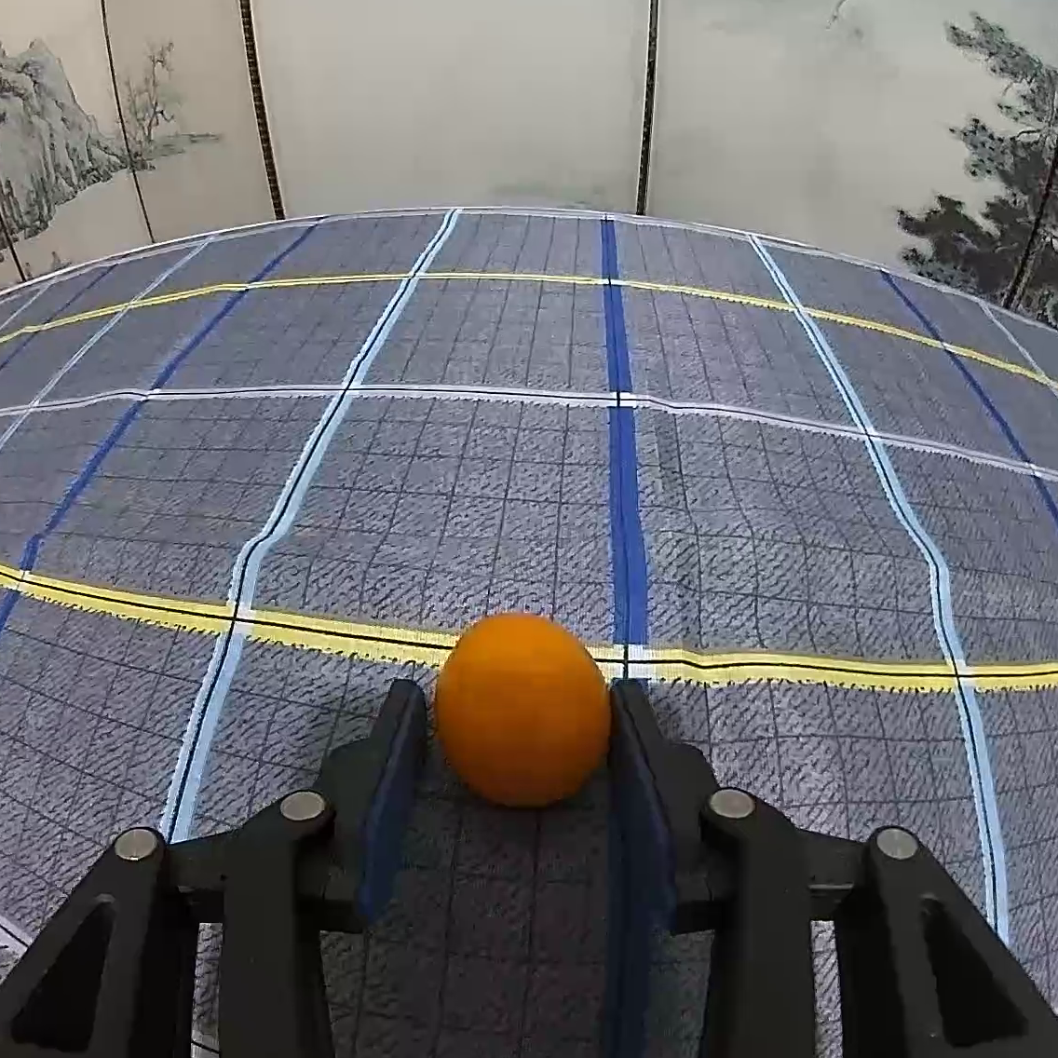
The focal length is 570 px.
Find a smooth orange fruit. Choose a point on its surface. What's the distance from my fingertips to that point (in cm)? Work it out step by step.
Where the fingertips would meet: pixel (514, 705), depth ≈ 12.9 cm
Smooth orange fruit: pixel (519, 691), depth ≈ 9.6 cm
Ahead = object depth − fingertip depth = 9.6 − 12.9 = -3.3 cm
Right of the fingertips ≈ 0.1 cm
Down from the fingertips ≈ -1.2 cm
Distance = √(ahead² + right² + down²) = √((-3.3)² + 0.1² + (-1.2)²) = 3.5 cm
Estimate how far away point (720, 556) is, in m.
0.154
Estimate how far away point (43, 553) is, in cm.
16.0
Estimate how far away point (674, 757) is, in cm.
8.6
